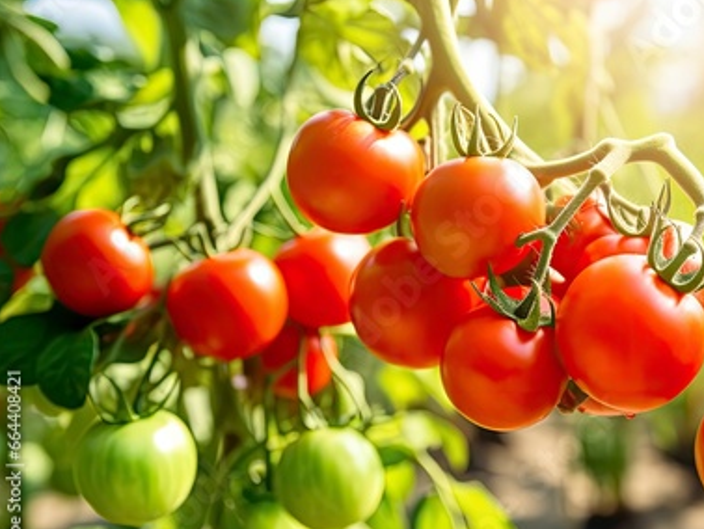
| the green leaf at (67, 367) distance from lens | 61.4 cm. |
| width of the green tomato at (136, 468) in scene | 4.8 cm. |
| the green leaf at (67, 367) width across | 2.1 cm. |
